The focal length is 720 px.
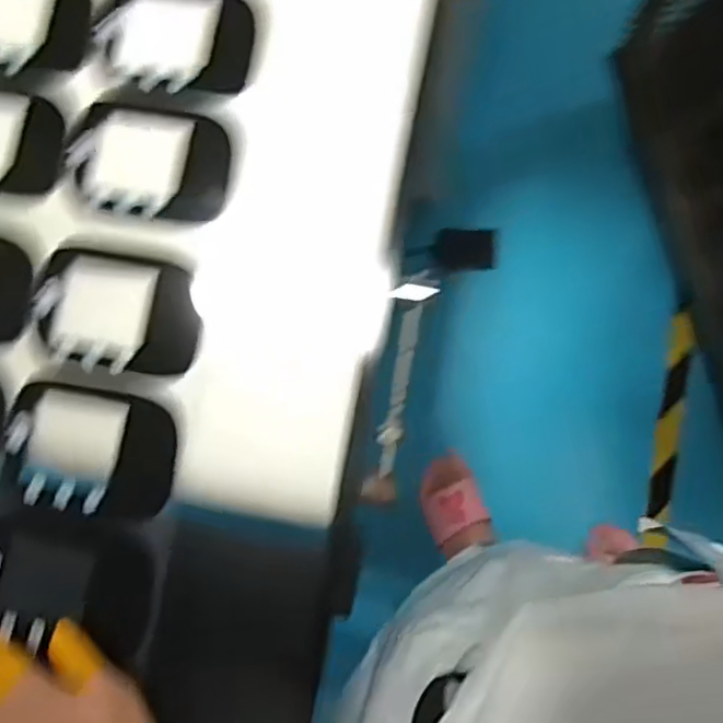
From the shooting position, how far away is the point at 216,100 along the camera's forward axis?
542mm

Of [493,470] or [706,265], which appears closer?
[706,265]

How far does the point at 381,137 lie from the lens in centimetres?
53.1

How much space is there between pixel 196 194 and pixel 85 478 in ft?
0.74

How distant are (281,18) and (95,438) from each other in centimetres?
35.1

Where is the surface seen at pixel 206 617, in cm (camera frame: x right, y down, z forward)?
(-11.1, 18.2, 51.3)

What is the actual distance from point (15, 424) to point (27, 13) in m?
0.33

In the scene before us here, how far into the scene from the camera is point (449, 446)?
1.26 m

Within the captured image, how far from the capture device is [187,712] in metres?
0.51

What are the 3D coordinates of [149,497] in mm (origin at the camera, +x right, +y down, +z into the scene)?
(-154, 98, 517)

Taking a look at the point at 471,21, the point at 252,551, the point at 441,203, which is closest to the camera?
the point at 252,551

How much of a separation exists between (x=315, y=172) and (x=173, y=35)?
0.16 m

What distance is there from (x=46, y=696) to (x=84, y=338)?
0.24m

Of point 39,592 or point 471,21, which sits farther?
point 471,21

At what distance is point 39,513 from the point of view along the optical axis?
0.52 m

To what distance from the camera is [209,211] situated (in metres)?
0.54

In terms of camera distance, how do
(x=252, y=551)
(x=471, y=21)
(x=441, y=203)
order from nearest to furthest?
(x=252, y=551)
(x=471, y=21)
(x=441, y=203)

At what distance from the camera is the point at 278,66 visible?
0.55 meters

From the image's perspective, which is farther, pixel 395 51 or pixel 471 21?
pixel 471 21

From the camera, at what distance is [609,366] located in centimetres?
128.7

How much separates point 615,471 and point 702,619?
1062 mm

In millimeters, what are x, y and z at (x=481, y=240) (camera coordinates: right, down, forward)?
(206, -210, 1247)

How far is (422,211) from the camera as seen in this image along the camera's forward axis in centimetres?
121.2
